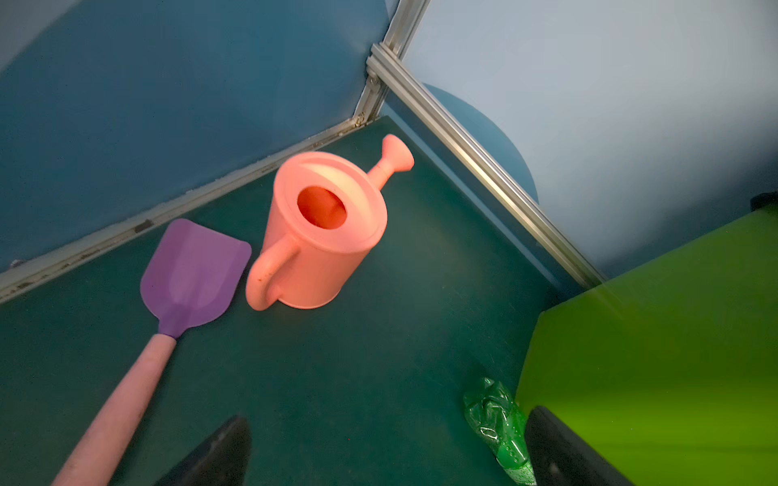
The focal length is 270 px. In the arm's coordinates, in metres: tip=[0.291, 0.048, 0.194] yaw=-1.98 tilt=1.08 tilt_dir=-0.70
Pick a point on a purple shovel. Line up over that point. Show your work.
Purple shovel: pixel (195, 273)
Spot straight below the gripper: (279, 433)
Offset right in the image ≈ -0.097 m
Offset up in the image ≈ 0.117 m
Image right, in the arm's axes = (cos(yaw), sin(yaw)) = (cos(-1.98), sin(-1.98)) = (-0.398, -0.917)
Image up, in the arm's axes = (-sin(yaw), cos(yaw)) = (0.917, -0.398)
Move = offset right · image right + offset up · image up = -0.097 · (-0.398, -0.917) + 0.117 · (0.917, -0.398) = (0.146, 0.042) m
Goal = tip + move = (0.291, 0.048) + (0.146, 0.042) = (0.437, 0.090) m
Distance to move = √(0.146² + 0.042²) = 0.152 m
Already lined up (within 0.02 m)? 0.152 ≥ 0.02, so no
